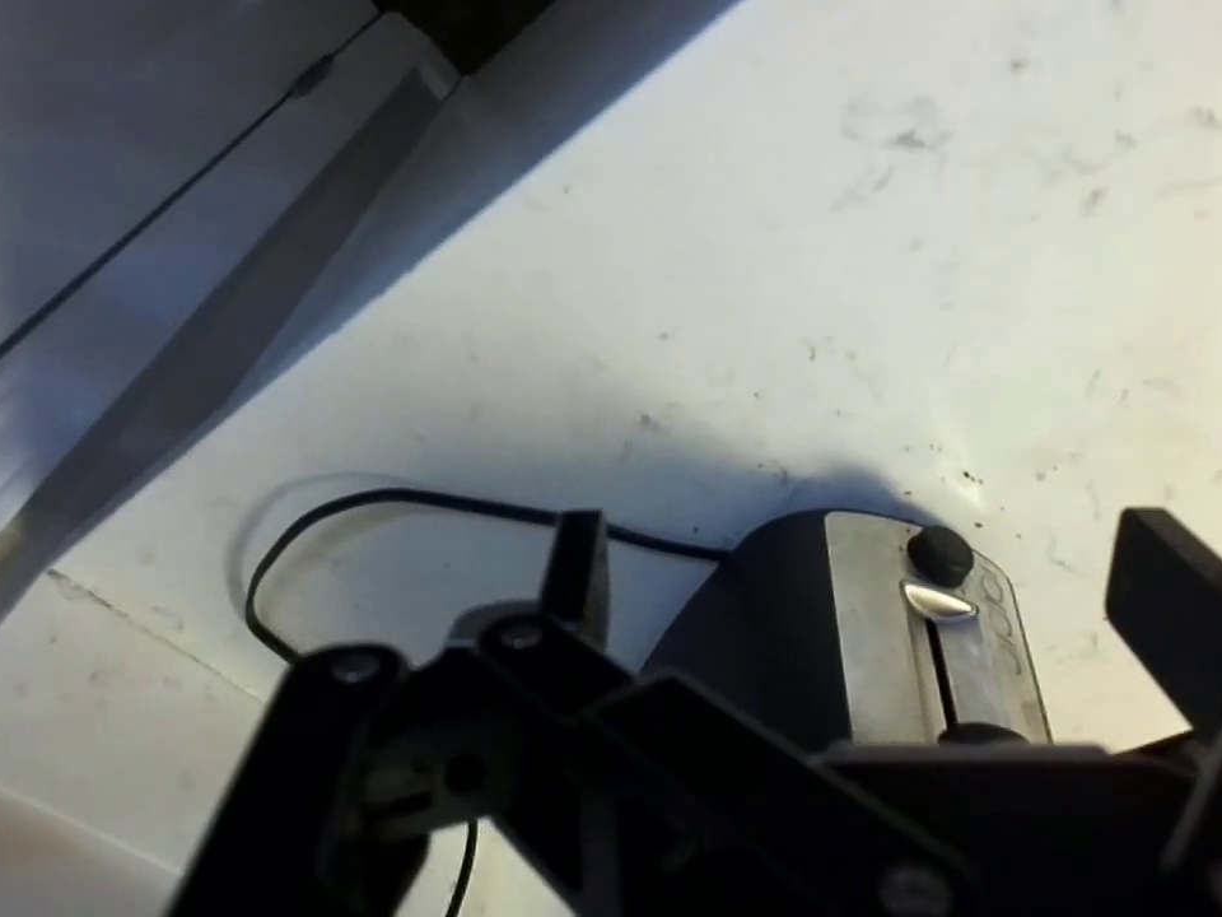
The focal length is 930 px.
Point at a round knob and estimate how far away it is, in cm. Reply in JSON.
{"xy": [936, 549], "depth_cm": 40.6}
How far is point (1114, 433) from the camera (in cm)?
41.7
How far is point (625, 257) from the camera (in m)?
0.37
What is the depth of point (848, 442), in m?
0.43
